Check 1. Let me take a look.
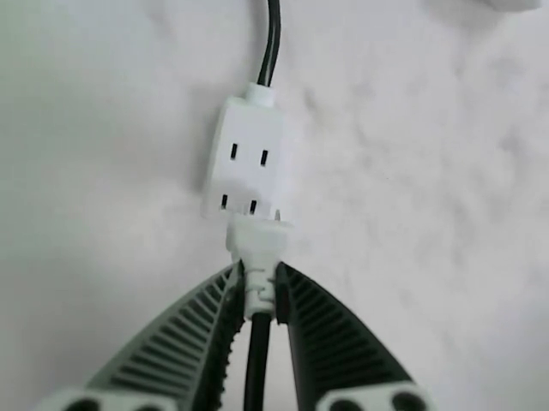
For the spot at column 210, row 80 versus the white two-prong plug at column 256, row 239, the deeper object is the spot at column 210, row 80.
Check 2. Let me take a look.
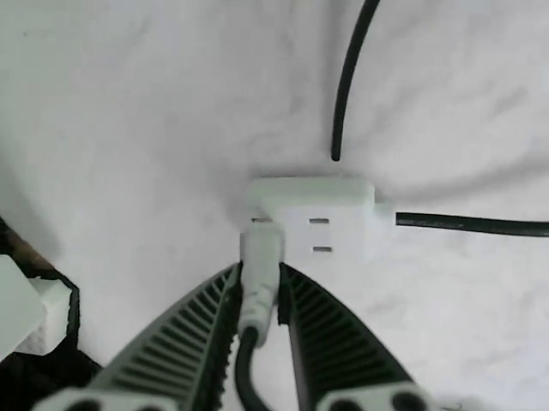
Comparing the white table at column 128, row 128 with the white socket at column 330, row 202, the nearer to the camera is the white socket.
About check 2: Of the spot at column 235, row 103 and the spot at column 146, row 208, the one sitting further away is the spot at column 146, row 208.
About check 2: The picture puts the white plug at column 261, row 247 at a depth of 12.5 centimeters.
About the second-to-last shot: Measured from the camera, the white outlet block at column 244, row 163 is 17.0 centimeters away.
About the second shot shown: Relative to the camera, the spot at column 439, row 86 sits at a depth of 12.4 centimeters.
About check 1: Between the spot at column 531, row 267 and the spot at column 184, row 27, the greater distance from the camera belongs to the spot at column 531, row 267.
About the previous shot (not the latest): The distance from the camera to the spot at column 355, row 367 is 8.5 centimeters.
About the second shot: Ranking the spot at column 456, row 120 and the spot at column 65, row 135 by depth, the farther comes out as the spot at column 65, row 135.
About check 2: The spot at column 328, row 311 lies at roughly 10.5 centimeters from the camera.
